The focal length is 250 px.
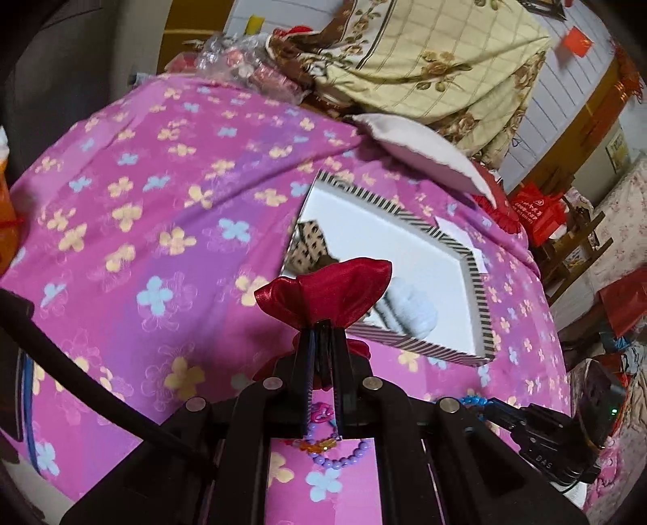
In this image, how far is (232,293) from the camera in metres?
0.240

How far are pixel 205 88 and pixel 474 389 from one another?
0.872 metres

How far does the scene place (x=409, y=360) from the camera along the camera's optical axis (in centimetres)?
28.1

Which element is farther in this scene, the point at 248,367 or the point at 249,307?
the point at 249,307

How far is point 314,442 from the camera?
18.5 cm

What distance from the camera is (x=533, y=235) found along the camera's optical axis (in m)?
0.960

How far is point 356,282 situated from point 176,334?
0.576ft

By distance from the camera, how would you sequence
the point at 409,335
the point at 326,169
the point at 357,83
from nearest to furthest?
the point at 409,335 < the point at 326,169 < the point at 357,83

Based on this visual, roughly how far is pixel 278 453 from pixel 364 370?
0.157 metres

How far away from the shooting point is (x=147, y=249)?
0.219 metres

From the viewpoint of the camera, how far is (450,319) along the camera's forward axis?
0.348m

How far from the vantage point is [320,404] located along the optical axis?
20.8 cm

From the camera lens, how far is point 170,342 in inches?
7.43

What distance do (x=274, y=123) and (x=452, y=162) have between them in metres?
0.431

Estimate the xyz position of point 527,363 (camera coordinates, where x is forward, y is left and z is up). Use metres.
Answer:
(0.389, -0.458, -0.207)

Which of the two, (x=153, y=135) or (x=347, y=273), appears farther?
(x=153, y=135)

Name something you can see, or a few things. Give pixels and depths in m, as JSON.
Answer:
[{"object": "pink flowered bedspread", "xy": [142, 194], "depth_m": 0.250}]

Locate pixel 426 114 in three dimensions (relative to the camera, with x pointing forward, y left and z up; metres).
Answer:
(0.697, -0.364, 0.556)
